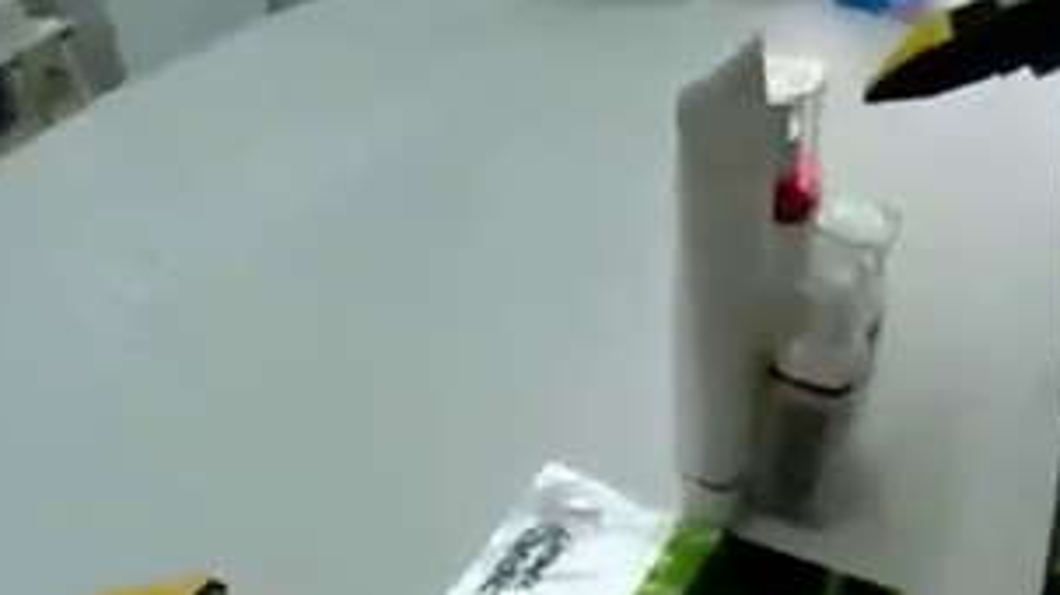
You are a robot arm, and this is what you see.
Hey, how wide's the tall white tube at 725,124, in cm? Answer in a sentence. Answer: I'd say 2.6 cm.
